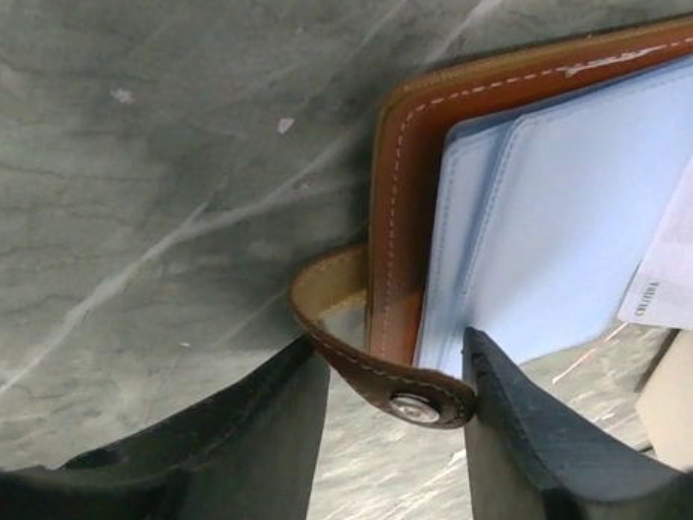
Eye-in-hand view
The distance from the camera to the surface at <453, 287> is 13.1 cm.
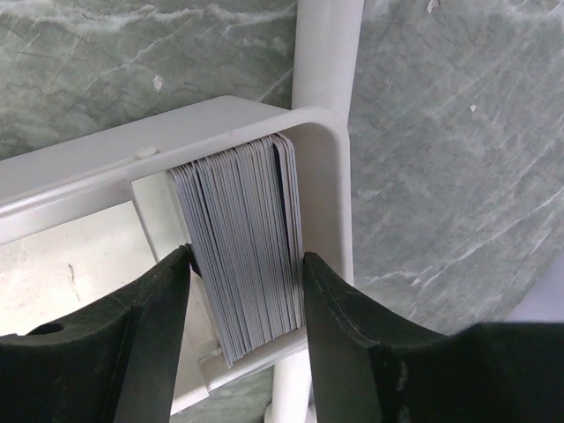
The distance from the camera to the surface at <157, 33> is 13.8 cm.
